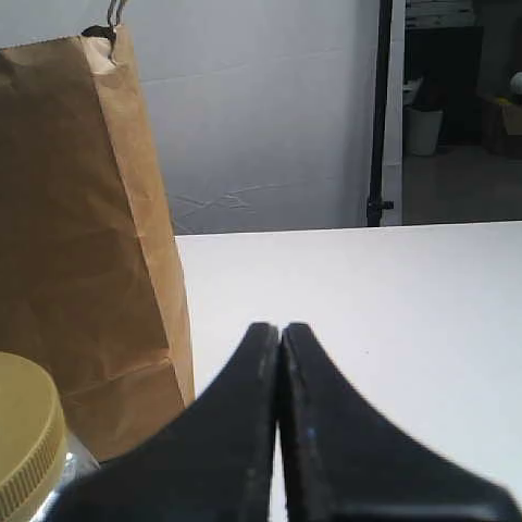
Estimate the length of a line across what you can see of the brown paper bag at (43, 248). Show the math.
Real span ≈ 21.9 cm
Edge pixels: (11, 48), (72, 428)
Span in pixels = sqrt((72 - 11)^2 + (428 - 48)^2) = 385 px
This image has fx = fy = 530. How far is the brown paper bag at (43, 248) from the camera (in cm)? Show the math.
Distance from the camera = focal length * real span / span in pixels = 530 * 21.9 / 385 = 30.1 cm
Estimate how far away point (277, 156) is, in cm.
95.6
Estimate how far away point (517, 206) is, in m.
2.71
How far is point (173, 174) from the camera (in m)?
0.95
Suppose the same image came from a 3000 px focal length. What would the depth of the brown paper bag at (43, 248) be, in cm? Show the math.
Distance from the camera = focal length * real span / span in pixels = 3000 * 21.9 / 385 = 170.6 cm
